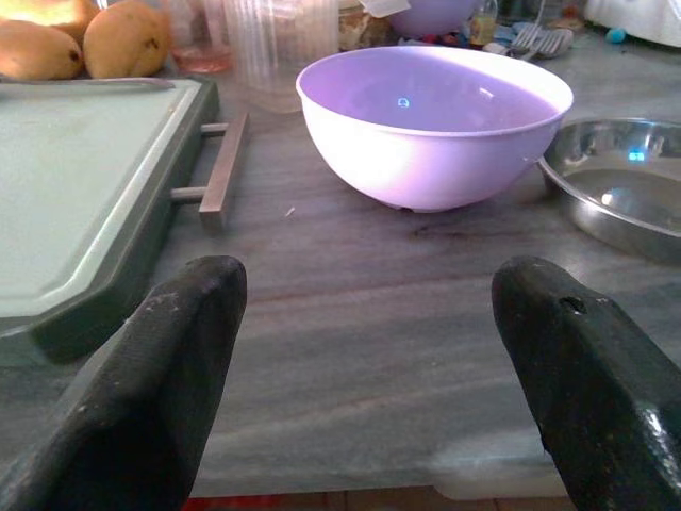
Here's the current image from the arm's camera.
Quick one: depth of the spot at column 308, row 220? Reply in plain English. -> From where the picture was taken, the spot at column 308, row 220 is about 8.8 inches away.
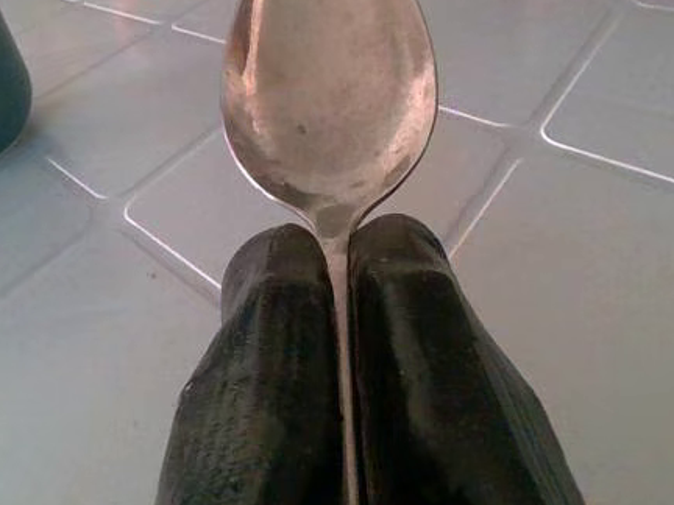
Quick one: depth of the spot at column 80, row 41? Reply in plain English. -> From where the picture was taken, the spot at column 80, row 41 is about 12.7 inches away.
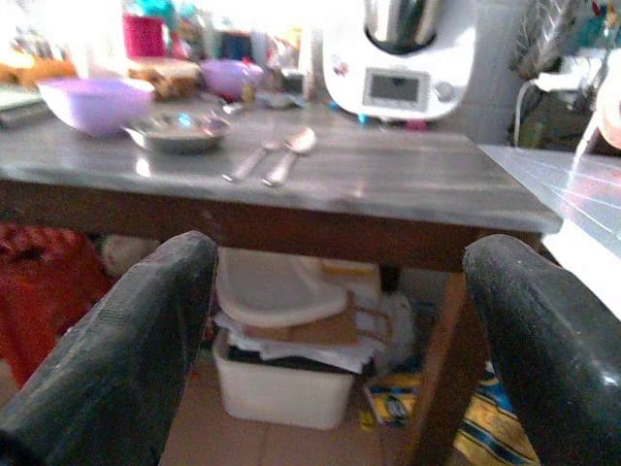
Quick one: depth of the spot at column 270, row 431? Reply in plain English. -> From where the picture was taken, the spot at column 270, row 431 is about 38.0 inches away.
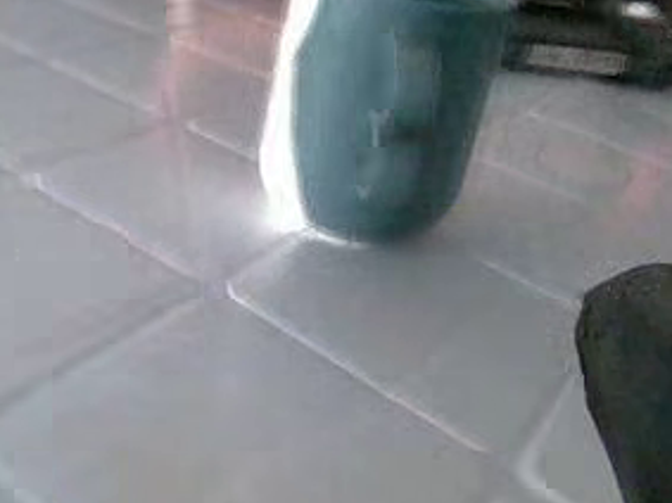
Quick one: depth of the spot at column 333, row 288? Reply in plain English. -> From where the picture was taken, the spot at column 333, row 288 is about 12.5 inches away.
